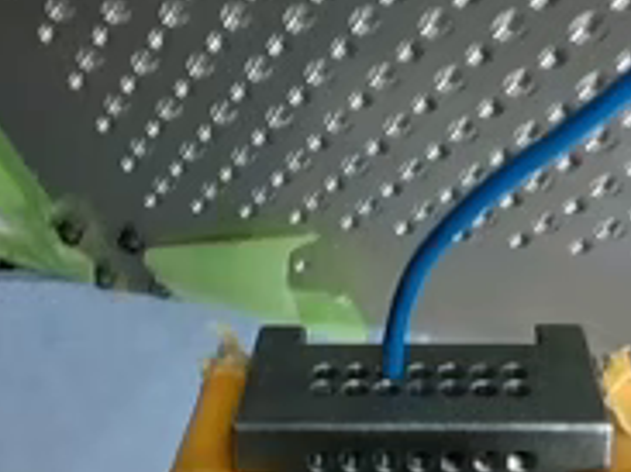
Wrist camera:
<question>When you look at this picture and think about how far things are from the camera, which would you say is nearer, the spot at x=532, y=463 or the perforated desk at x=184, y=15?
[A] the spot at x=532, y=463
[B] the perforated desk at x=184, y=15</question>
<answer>[A]</answer>
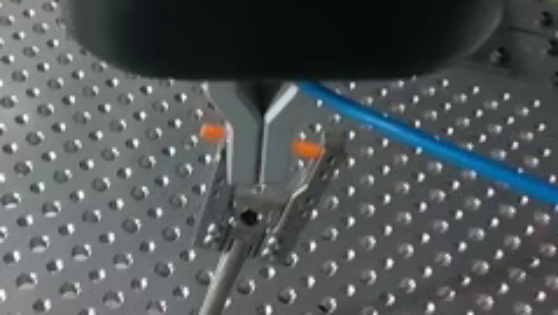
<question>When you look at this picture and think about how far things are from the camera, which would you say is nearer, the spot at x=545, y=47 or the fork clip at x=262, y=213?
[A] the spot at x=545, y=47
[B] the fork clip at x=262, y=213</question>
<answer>[B]</answer>
